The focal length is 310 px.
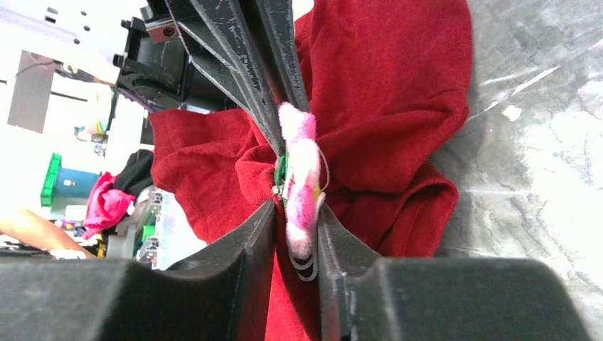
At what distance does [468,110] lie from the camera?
0.509 ft

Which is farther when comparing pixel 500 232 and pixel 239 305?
pixel 500 232

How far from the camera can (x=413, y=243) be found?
0.15 meters

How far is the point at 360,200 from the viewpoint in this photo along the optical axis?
173 mm

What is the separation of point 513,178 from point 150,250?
0.78 meters

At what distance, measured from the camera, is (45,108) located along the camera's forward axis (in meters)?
0.82

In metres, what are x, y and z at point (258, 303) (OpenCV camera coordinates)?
(-0.016, 0.043, 0.099)

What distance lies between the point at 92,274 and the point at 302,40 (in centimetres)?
28.3

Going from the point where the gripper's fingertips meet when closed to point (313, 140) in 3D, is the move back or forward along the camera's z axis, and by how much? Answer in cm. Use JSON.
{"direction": "back", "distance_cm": 2.7}

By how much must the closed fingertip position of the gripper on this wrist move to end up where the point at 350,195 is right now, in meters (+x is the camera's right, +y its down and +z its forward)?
(0.031, -0.003, 0.028)

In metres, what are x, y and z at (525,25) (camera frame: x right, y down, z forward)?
(0.100, -0.066, 0.140)

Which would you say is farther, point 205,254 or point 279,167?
point 279,167

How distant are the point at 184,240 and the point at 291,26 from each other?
516mm

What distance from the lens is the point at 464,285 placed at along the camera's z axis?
3.1cm

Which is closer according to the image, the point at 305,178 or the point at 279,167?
the point at 305,178

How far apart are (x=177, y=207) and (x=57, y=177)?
2.21 metres

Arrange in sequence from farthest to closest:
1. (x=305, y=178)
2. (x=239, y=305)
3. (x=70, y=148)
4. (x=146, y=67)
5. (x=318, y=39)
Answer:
1. (x=70, y=148)
2. (x=146, y=67)
3. (x=318, y=39)
4. (x=305, y=178)
5. (x=239, y=305)

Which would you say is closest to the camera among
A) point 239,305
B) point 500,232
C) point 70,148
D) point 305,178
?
point 239,305

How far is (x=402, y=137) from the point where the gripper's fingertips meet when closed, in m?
0.06

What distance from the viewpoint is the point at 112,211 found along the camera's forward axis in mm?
921

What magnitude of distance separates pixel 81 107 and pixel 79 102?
47 millimetres

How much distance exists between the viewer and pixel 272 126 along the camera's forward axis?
13.3 cm

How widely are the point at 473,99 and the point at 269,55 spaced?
0.10 meters

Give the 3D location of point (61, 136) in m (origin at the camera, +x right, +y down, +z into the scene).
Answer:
(-2.114, -0.284, 2.624)

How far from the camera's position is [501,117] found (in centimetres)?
14.2

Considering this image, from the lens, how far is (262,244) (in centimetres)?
10.5

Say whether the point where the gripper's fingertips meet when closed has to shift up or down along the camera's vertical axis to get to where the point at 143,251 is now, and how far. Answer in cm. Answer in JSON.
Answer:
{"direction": "down", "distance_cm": 18.2}
